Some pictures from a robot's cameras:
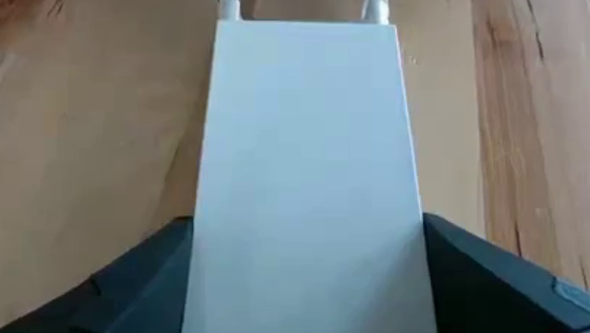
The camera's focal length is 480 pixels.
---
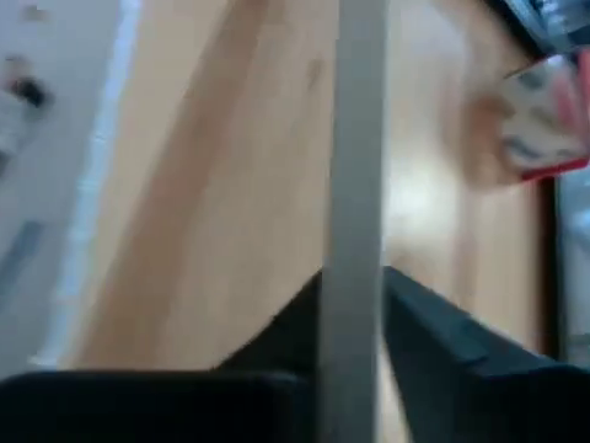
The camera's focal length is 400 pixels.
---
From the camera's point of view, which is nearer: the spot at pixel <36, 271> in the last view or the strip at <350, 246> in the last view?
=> Going with the strip at <350, 246> in the last view.
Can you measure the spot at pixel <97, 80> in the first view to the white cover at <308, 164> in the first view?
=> approx 102 mm
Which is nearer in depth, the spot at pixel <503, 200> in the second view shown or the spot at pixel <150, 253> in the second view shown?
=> Looks like the spot at pixel <150, 253> in the second view shown.
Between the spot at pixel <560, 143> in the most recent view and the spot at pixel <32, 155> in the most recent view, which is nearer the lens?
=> Going with the spot at pixel <32, 155> in the most recent view.
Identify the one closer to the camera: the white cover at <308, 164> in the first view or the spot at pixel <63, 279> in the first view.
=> The closer one is the white cover at <308, 164> in the first view.
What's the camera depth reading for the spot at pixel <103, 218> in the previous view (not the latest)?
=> Its depth is about 144 mm.
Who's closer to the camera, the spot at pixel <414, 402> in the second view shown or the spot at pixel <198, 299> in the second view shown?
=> The spot at pixel <414, 402> in the second view shown is closer to the camera.
